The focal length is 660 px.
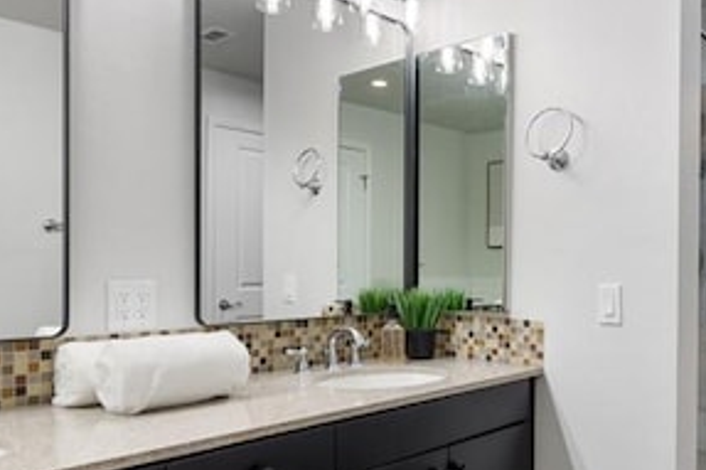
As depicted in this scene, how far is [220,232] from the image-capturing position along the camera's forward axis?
1.99 m

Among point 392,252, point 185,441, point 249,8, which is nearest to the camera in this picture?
point 185,441

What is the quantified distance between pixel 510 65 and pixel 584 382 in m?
1.07

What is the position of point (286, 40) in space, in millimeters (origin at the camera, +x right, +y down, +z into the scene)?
(-194, -614, 2218)

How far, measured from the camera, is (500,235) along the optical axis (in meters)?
2.24

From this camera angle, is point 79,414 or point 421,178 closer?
point 79,414

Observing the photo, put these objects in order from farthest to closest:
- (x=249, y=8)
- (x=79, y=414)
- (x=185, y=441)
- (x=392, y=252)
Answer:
(x=392, y=252), (x=249, y=8), (x=79, y=414), (x=185, y=441)

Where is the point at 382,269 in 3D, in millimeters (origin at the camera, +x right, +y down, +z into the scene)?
(123, 133, 2468)

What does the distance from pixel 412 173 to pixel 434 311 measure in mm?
539

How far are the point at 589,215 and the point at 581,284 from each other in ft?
0.70

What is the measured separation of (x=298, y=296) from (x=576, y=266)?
0.90 metres

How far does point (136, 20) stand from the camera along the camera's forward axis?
6.17 ft

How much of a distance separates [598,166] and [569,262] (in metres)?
0.31

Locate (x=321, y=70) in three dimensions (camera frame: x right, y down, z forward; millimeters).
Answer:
(-91, -555, 2339)

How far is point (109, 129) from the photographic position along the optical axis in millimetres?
1811

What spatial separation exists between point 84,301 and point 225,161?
0.56 meters

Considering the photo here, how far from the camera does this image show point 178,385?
155cm

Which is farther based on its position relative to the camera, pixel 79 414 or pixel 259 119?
pixel 259 119

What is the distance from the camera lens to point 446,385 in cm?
180

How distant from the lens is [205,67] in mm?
1990

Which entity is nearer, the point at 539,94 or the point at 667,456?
the point at 667,456

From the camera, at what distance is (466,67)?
2.37m

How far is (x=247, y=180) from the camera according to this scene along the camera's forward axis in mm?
2076
